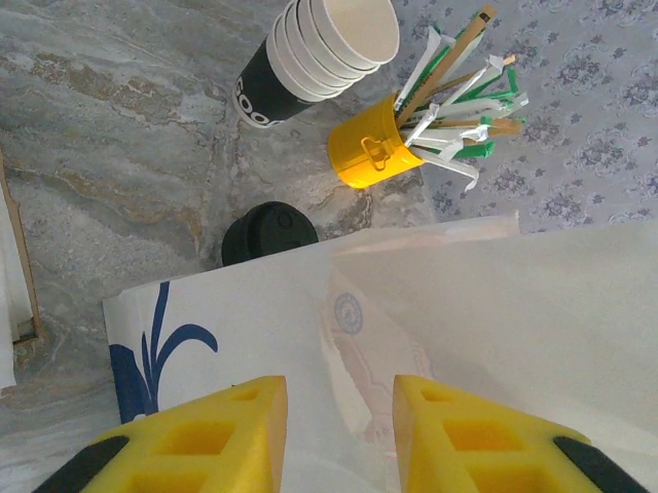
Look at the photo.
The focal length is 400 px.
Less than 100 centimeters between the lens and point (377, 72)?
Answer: Yes
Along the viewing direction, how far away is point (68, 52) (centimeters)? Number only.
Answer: 34.6
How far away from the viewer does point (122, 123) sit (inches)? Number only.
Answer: 14.4
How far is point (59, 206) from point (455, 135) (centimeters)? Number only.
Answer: 35.3
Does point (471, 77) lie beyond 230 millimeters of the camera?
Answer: Yes
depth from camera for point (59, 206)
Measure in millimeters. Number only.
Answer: 323
